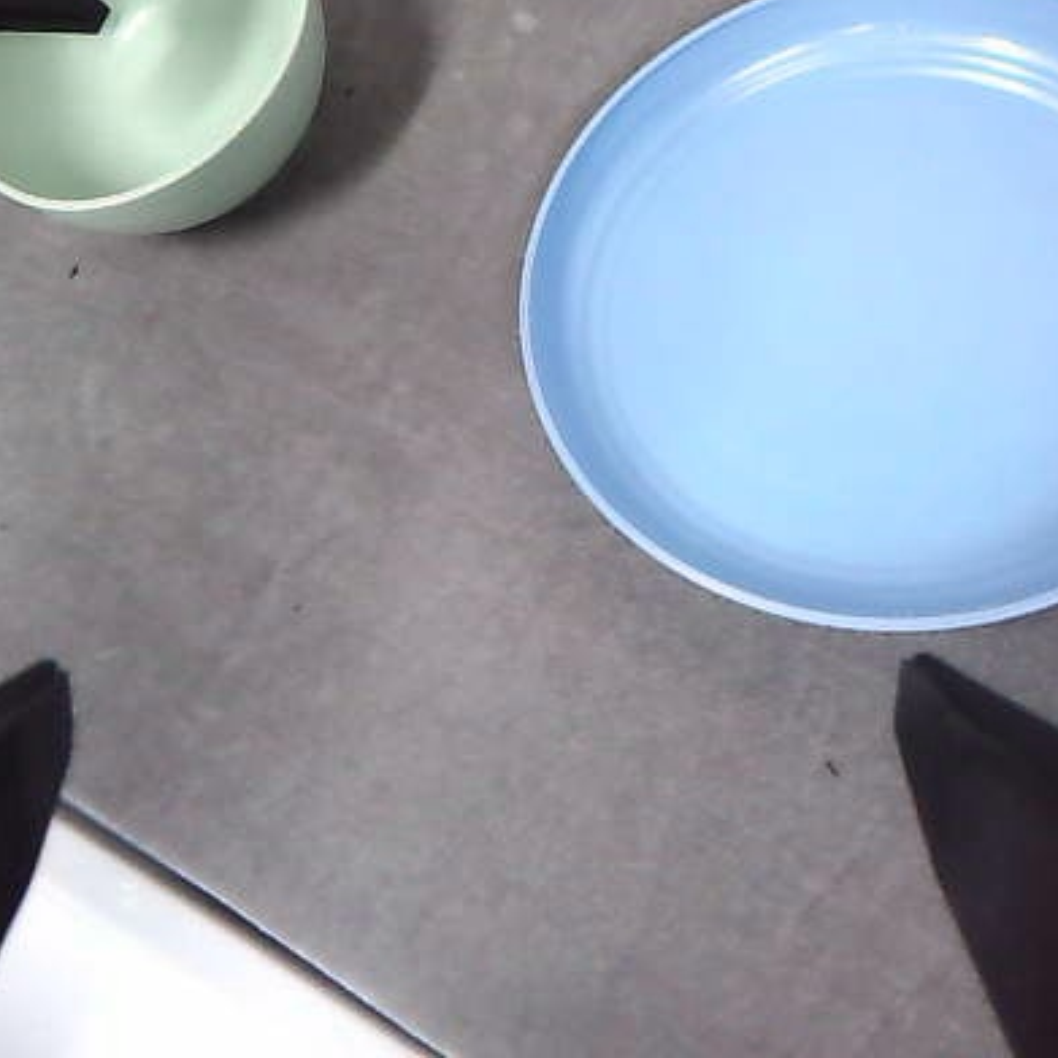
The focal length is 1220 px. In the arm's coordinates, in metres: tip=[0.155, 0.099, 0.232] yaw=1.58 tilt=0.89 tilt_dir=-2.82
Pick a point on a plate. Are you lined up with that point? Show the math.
Plate: pixel (913, 288)
Going straight down, the gripper lands at: (782, 892)
Offset right in the picture ≈ 0.053 m
Offset up in the picture ≈ 0.159 m
Picture right, in the arm's axes = (cos(yaw), sin(yaw)) = (cos(1.58), sin(1.58)) = (-0.009, 1.000)
Picture up, in the arm's axes = (-sin(yaw), cos(yaw)) = (-1.000, -0.009)
Move = offset right * picture right + offset up * picture up = 0.053 * (-0.009, 1.000) + 0.159 * (-1.000, -0.009) = (-0.159, 0.052) m
Goal = tip + move = (0.155, 0.099) + (-0.159, 0.052) = (-0.004, 0.151) m
Length of the move = sqrt((-0.159)^2 + 0.052^2) = 0.167 m
Lined up (within 0.02 m)? 0.167 >= 0.02, so no
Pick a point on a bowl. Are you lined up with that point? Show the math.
Bowl: pixel (152, 60)
Going straight down, the gripper lands at: (782, 892)
Offset right in the picture ≈ -0.202 m
Offset up in the picture ≈ 0.294 m
Picture right, in the arm's axes = (cos(yaw), sin(yaw)) = (cos(1.58), sin(1.58)) = (-0.009, 1.000)
Picture up, in the arm's axes = (-sin(yaw), cos(yaw)) = (-1.000, -0.009)
Move = offset right * picture right + offset up * picture up = -0.202 * (-0.009, 1.000) + 0.294 * (-1.000, -0.009) = (-0.292, -0.205) m
Goal = tip + move = (0.155, 0.099) + (-0.292, -0.205) = (-0.137, -0.106) m
Length of the move = sqrt((-0.292)^2 + (-0.205)^2) = 0.357 m
Lined up (within 0.02 m)? 0.357 >= 0.02, so no
